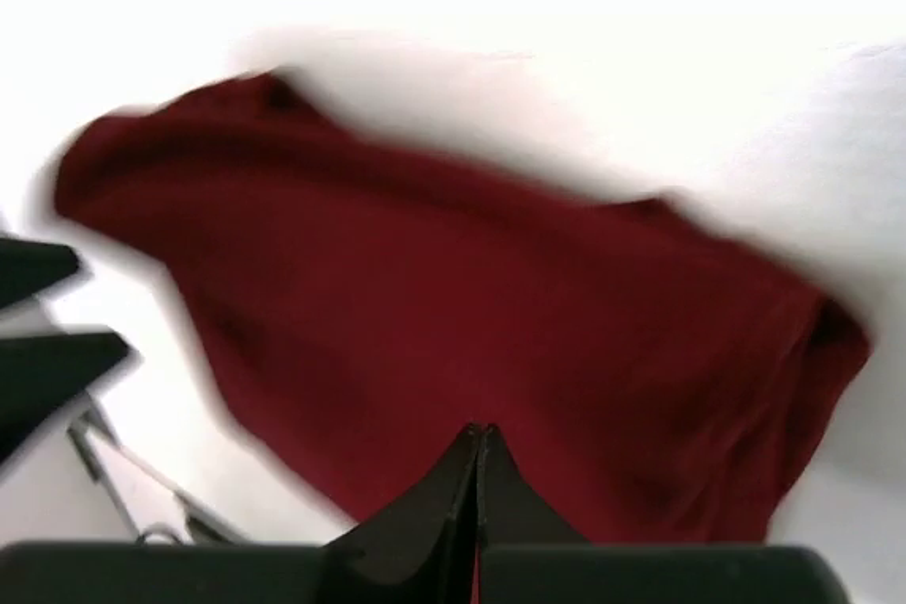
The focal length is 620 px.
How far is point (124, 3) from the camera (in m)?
0.254
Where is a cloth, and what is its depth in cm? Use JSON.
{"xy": [385, 297], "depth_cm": 19.3}
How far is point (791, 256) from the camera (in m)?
0.146
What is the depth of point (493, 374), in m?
0.182
